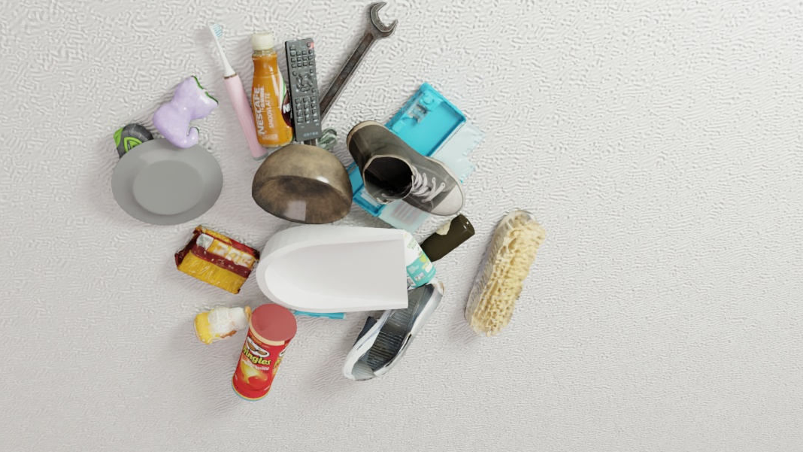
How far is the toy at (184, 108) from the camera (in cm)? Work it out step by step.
Opposite edges: (205, 89), (164, 138)
Real size across the line of sight ≈ 9.7 cm
Size in pixels = √((205 − 164)² + (138 − 89)²) = 64 px
Focal length ≈ 690 px
Distance from the camera = focal length × real size / size in pixels = 690 × 9.7 / 64 = 104.6 cm
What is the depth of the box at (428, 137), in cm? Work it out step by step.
Opposite edges: (459, 109), (366, 212)
Real size across the line of sight ≈ 23.4 cm
Size in pixels = √((459 − 366)² + (212 − 109)²) = 139 px
Distance from the camera = focal length × real size / size in pixels = 690 × 23.4 / 139 = 116.2 cm
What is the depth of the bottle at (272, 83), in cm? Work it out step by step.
Opposite edges: (259, 32), (275, 148)
Real size across the line of sight ≈ 17.8 cm
Size in pixels = √((275 − 259)² + (148 − 32)²) = 117 px
Distance from the camera = focal length × real size / size in pixels = 690 × 17.8 / 117 = 105.0 cm
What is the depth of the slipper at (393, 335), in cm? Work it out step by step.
Opposite edges: (434, 279), (362, 380)
Real size across the line of sight ≈ 24.2 cm
Size in pixels = √((434 − 362)² + (380 − 279)²) = 124 px
Distance from the camera = focal length × real size / size in pixels = 690 × 24.2 / 124 = 134.7 cm
